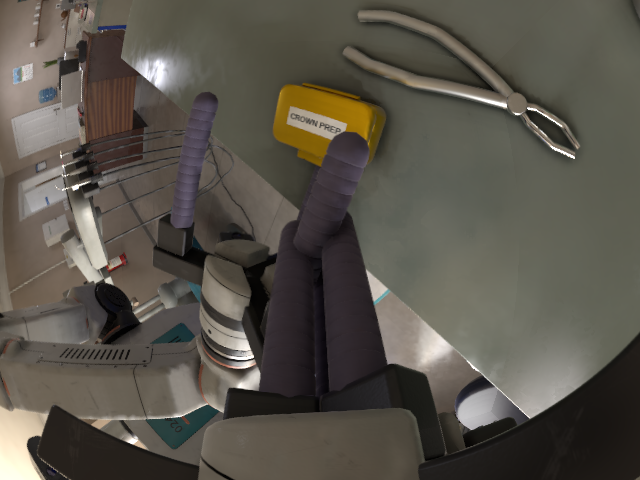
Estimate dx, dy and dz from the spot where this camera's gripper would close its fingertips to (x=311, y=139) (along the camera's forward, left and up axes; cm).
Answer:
(2.2, 0.6, 6.3)

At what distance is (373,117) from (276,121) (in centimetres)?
7.5

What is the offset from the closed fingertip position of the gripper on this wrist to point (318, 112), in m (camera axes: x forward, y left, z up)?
(0.011, 0.001, 0.078)

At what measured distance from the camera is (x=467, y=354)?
0.191 m

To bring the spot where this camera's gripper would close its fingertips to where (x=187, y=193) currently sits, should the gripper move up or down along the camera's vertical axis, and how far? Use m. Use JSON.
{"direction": "up", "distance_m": 0.025}

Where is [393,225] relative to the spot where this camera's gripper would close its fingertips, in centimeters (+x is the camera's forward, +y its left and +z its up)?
(4.7, -5.6, 0.6)

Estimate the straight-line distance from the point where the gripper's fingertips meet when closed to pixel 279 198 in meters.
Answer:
1.369

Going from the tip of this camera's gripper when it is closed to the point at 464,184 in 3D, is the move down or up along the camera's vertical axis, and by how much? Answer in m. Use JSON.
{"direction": "up", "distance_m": 0.031}

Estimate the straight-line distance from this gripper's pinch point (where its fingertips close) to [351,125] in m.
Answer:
0.068

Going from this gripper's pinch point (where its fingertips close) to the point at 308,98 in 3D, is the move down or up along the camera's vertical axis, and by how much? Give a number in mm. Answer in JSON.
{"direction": "up", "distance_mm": 89}

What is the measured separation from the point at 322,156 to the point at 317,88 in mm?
49

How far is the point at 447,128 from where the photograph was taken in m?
0.138

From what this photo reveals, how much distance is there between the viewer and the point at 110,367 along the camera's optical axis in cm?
15.0

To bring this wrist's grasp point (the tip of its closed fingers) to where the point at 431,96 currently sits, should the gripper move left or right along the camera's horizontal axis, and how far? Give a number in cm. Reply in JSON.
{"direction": "right", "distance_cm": 7.2}

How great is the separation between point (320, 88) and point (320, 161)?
0.170ft

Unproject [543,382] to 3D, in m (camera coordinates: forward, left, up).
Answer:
(0.149, -0.217, -0.138)

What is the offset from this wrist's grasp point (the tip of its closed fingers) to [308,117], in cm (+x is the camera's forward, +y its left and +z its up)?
(1.6, 0.8, 7.7)

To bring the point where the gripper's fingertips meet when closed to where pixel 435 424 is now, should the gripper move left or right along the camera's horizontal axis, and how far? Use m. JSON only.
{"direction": "right", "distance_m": 0.026}

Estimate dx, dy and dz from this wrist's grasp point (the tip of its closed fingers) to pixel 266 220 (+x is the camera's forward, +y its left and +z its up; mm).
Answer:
(1467, 345, 121)

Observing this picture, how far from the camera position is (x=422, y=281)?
192mm
